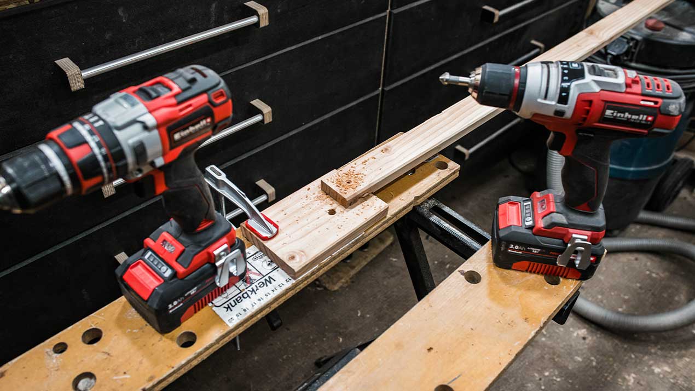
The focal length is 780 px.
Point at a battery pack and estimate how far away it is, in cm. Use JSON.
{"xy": [179, 271], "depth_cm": 73.4}
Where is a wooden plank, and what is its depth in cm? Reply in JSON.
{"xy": [458, 332], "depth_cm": 77.9}
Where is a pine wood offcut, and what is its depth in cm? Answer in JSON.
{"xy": [313, 226], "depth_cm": 83.4}
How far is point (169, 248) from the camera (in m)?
0.74
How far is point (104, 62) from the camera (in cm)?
79.7
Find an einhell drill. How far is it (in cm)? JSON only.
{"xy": [583, 147], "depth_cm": 78.2}
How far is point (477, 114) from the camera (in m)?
0.94
